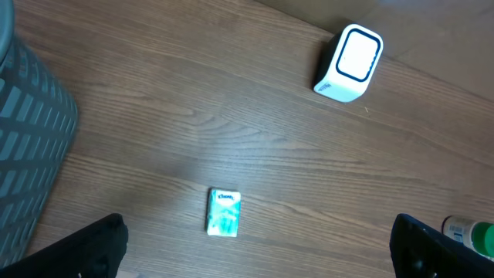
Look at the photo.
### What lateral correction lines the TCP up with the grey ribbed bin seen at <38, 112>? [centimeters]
21.0 centimeters left

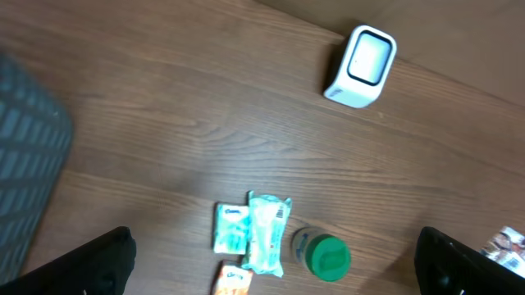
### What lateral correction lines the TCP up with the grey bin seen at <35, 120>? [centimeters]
23.6 centimeters left

